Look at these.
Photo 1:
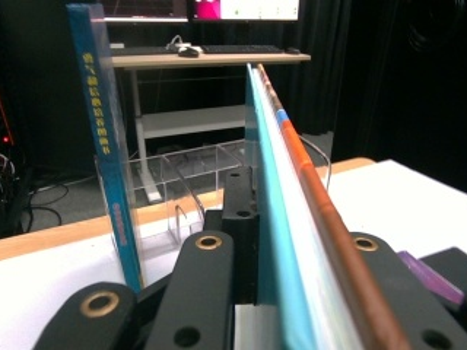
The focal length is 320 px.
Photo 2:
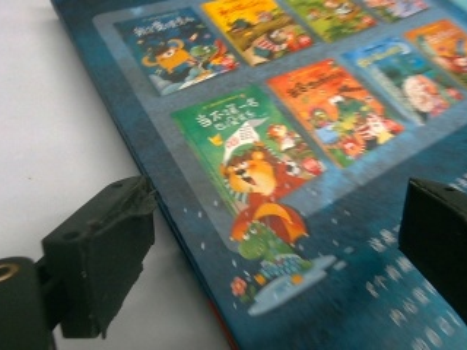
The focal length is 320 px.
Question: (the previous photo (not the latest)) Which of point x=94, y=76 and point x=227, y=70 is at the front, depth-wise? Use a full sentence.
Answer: Of point x=227, y=70 and point x=94, y=76, the one nearer the lens is point x=94, y=76.

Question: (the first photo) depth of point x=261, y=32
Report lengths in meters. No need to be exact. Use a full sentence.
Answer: Seen from the camera, point x=261, y=32 lies at a depth of 2.1 meters.

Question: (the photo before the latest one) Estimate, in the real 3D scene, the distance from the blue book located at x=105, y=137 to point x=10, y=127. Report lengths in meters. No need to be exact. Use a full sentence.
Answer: From the blue book located at x=105, y=137 to point x=10, y=127 it is 2.0 meters.

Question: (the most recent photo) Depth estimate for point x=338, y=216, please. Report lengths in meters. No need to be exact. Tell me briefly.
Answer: The depth of point x=338, y=216 is 0.1 meters.

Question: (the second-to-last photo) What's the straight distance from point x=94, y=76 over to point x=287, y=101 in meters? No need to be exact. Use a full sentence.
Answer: A straight line from point x=94, y=76 to point x=287, y=101 would be 2.5 meters long.

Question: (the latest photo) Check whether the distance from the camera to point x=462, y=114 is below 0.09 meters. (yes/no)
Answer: no

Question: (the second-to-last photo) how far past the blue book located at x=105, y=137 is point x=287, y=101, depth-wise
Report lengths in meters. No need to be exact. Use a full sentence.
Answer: How much farther point x=287, y=101 is than the blue book located at x=105, y=137 from the camera: 2.3 meters.

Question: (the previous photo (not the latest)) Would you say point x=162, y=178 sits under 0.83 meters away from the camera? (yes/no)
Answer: yes

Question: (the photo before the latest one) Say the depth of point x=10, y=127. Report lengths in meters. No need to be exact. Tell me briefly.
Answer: Measured from the camera, point x=10, y=127 is 1.7 meters away.

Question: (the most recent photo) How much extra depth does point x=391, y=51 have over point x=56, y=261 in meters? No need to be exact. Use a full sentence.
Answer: How much farther point x=391, y=51 is than point x=56, y=261 from the camera: 0.1 meters.

